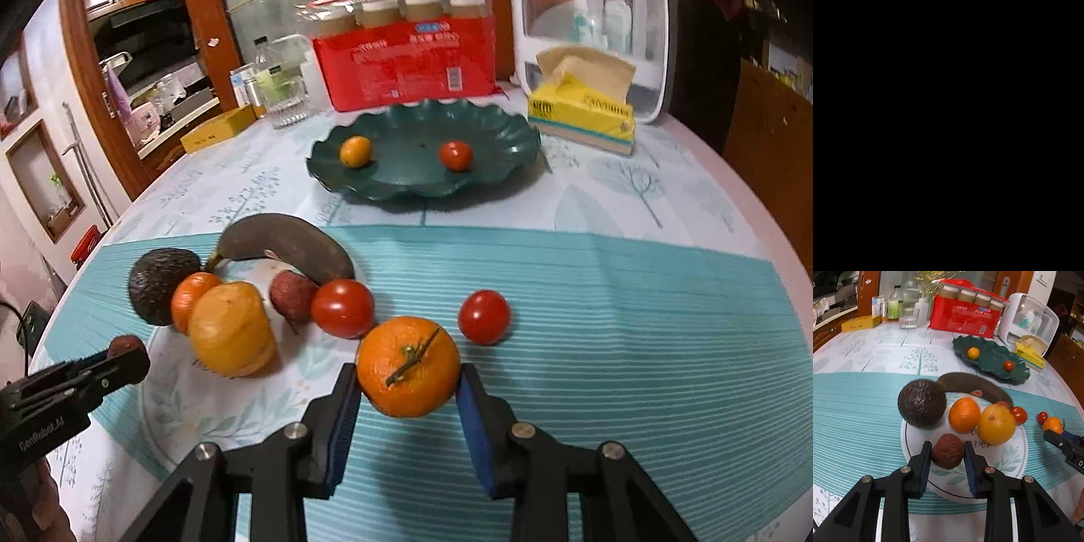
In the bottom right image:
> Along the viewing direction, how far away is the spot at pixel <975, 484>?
2.8 inches.
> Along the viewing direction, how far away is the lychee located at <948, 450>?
4.0 inches.
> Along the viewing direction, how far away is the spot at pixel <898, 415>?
7.1 inches.
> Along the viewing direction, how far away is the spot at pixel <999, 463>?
6.3 inches.
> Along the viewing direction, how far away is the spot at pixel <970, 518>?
4.2 inches.
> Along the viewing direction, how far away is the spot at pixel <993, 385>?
8.7 inches.
